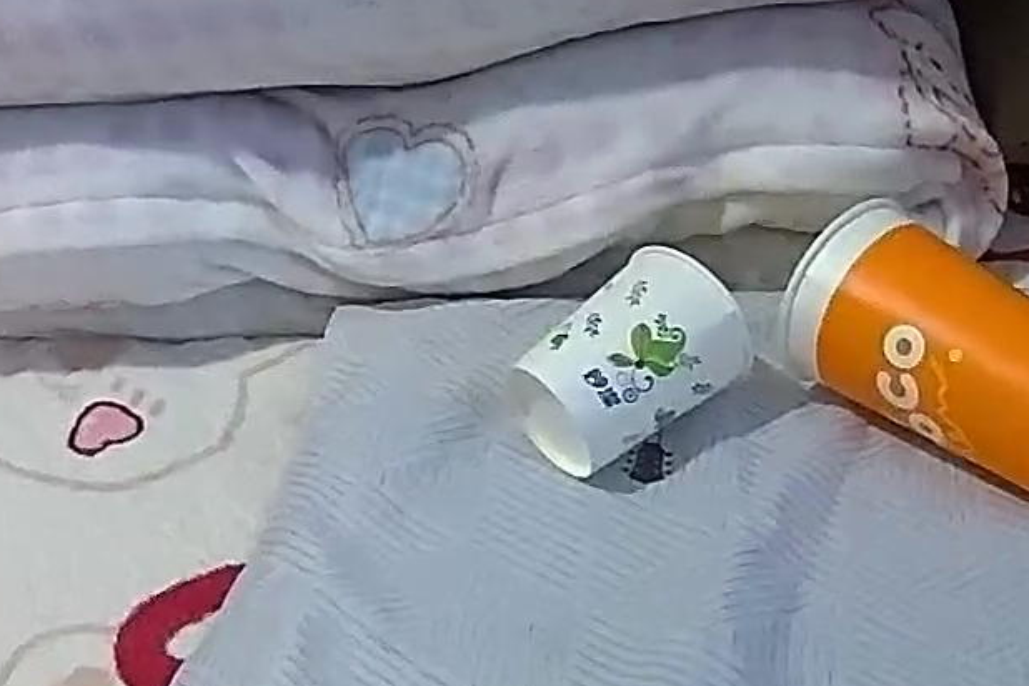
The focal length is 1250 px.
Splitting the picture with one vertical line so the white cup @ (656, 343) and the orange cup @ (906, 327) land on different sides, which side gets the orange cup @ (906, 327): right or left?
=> right
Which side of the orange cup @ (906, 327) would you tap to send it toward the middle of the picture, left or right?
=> right
